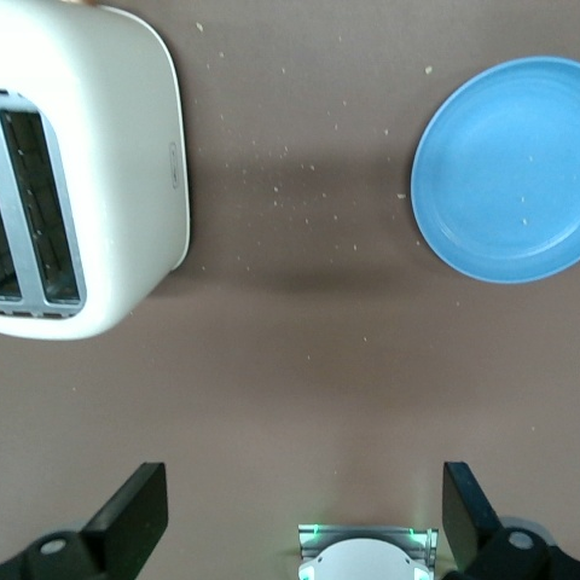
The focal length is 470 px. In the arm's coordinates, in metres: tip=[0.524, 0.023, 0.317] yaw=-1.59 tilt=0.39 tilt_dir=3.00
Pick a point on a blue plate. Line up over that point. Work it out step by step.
Blue plate: at (527, 162)
Where the gripper would land: (339, 205)
Error right in the picture ~ 0.172 m
Error up in the picture ~ 0.040 m
Picture right, in the arm's axes = (cos(yaw), sin(yaw)) = (cos(-1.59), sin(-1.59)) = (-0.019, -1.000)
Picture up, in the arm's axes = (-sin(yaw), cos(yaw)) = (1.000, -0.019)
Move = error right * picture right + error up * picture up = 0.172 * (-0.019, -1.000) + 0.040 * (1.000, -0.019) = (0.037, -0.173) m
Goal = tip + move = (0.524, 0.023) + (0.037, -0.173) = (0.561, -0.150) m
Length of the move = sqrt(0.037**2 + (-0.173)**2) = 0.177 m
Lined up before moving (within 0.02 m)? 0.177 >= 0.02, so no
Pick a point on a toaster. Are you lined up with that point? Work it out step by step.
Toaster: at (68, 206)
Where the gripper would land: (339, 205)
Error right in the picture ~ -0.165 m
Error up in the picture ~ 0.050 m
Picture right, in the arm's axes = (cos(yaw), sin(yaw)) = (cos(-1.59), sin(-1.59)) = (-0.019, -1.000)
Picture up, in the arm's axes = (-sin(yaw), cos(yaw)) = (1.000, -0.019)
Move = error right * picture right + error up * picture up = -0.165 * (-0.019, -1.000) + 0.050 * (1.000, -0.019) = (0.053, 0.164) m
Goal = tip + move = (0.524, 0.023) + (0.053, 0.164) = (0.577, 0.187) m
Length of the move = sqrt(0.053**2 + 0.164**2) = 0.172 m
Lined up (within 0.02 m)? 0.172 >= 0.02, so no
